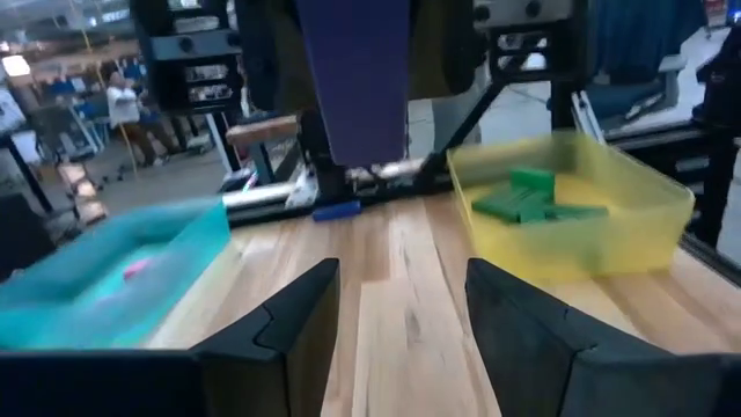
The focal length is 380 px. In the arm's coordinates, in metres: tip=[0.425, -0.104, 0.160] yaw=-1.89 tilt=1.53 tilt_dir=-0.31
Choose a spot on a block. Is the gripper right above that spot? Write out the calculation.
Block: at (360, 80)
Going straight down, the gripper lands: below the image
Error right in the image ≈ -0.003 m
Error up in the image ≈ 0.013 m
Image right, in the arm's axes = (cos(yaw), sin(yaw)) = (cos(-1.89), sin(-1.89)) = (-0.314, -0.949)
Image up, in the arm's axes = (-sin(yaw), cos(yaw)) = (0.949, -0.314)
Move = error right × image right + error up × image up = -0.003 × (-0.314, -0.949) + 0.013 × (0.949, -0.314) = (0.013, -0.001) m
Goal = tip + move = (0.425, -0.104) + (0.013, -0.001) = (0.438, -0.105) m
Length of the move = √(0.013² + (-0.001)²) = 0.013 m
Lined up (within 0.02 m)? 0.013 < 0.02, so yes
